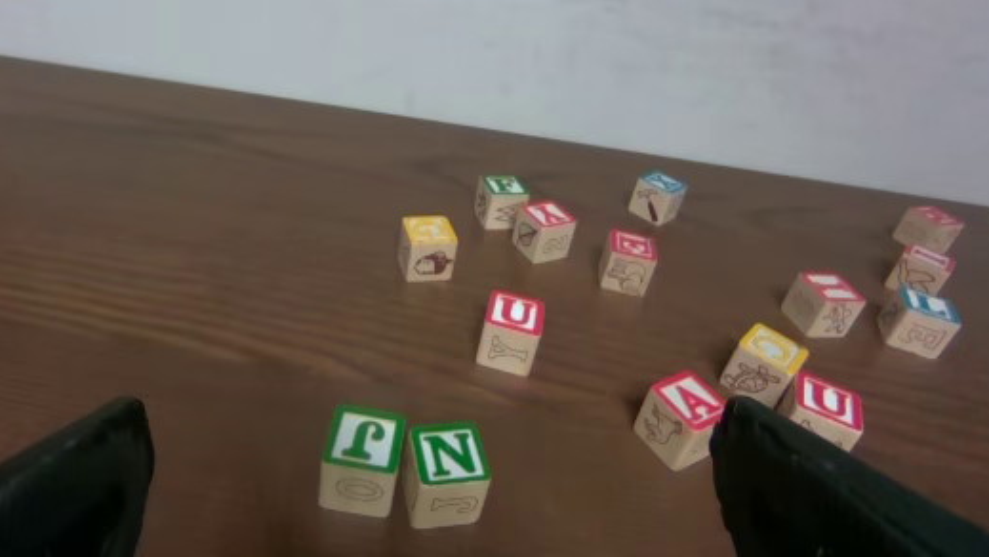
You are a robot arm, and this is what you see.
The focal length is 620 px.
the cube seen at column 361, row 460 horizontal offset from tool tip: 2.5 cm left
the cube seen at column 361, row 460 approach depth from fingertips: 10.6 cm
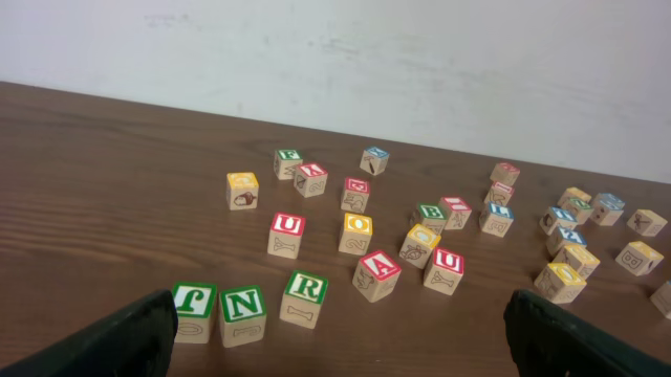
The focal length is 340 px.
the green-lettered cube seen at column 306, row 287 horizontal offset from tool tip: 2.4 cm left
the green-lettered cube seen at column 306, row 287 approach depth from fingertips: 13.8 cm
